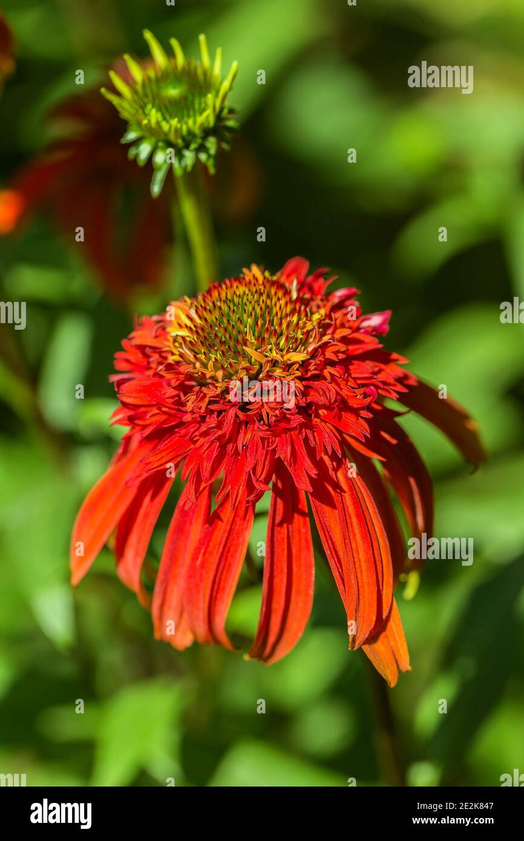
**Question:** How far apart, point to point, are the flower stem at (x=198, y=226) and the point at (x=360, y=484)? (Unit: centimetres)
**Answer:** 8.3 centimetres.

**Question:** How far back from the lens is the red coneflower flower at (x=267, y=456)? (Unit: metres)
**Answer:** 0.240 metres.

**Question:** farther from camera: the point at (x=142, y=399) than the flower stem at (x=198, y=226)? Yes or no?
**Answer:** No.

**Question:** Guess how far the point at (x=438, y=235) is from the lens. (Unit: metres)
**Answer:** 0.420 metres.

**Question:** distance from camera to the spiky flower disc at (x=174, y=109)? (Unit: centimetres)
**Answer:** 27.5 centimetres.

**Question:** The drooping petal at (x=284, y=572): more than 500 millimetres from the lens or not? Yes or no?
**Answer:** No.

